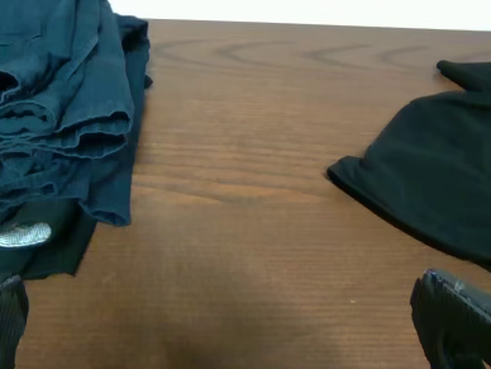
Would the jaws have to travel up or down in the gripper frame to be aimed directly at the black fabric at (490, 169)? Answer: Down
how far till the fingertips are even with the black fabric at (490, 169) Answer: Around 9.3 inches
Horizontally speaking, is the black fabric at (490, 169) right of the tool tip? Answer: Yes
